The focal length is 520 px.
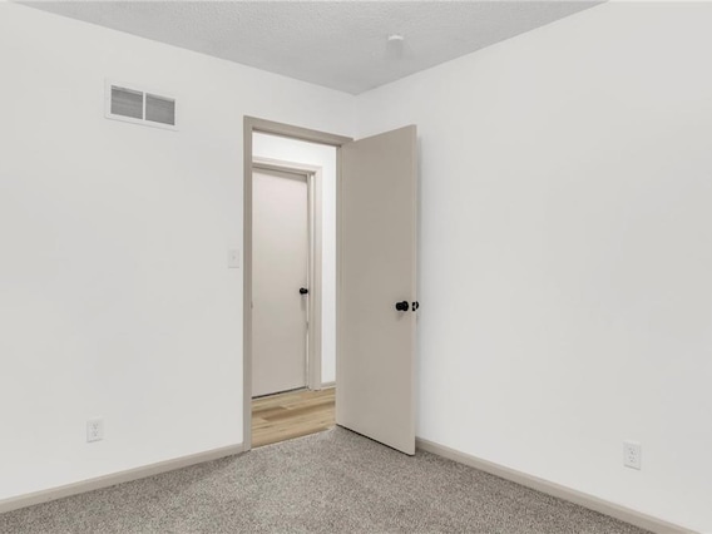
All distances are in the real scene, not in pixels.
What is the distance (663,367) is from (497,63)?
5.76 feet

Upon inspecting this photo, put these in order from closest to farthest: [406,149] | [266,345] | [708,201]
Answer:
1. [708,201]
2. [406,149]
3. [266,345]

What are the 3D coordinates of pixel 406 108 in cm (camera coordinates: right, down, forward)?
(33, -103, 337)

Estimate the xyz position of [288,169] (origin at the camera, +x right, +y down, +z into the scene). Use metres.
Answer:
(-0.58, -0.85, 4.53)

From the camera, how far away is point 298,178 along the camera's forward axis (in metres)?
4.69

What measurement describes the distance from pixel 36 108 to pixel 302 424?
2534 mm

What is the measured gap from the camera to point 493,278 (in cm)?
285

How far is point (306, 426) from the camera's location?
12.1ft

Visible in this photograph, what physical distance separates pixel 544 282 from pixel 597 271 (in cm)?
27

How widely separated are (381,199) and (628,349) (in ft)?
5.43

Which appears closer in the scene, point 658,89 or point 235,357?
point 658,89

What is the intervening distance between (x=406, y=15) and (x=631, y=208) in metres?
1.37

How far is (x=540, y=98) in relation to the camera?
2634 millimetres

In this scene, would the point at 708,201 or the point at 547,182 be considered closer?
the point at 708,201

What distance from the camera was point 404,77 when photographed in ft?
11.0

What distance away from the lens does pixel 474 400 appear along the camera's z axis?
2956 millimetres

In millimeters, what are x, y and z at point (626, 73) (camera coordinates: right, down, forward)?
(1207, -865, 2308)

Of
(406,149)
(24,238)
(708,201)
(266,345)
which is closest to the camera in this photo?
(708,201)

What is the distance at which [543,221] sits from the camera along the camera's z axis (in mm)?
2616

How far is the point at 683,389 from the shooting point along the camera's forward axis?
84.0 inches

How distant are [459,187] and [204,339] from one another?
5.67ft

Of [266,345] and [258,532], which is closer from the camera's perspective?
[258,532]

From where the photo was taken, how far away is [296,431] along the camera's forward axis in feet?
11.7
